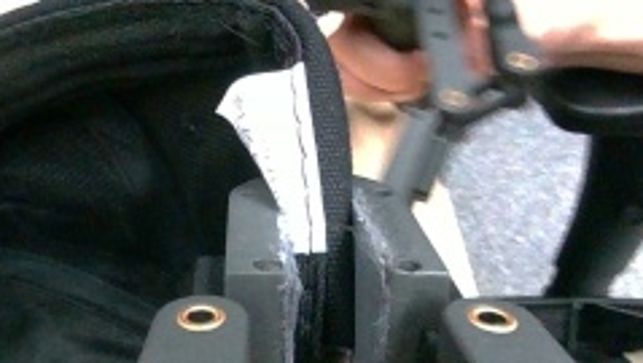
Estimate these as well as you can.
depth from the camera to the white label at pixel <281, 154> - 95 millimetres
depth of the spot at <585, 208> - 458 millimetres
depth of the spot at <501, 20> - 187 millimetres
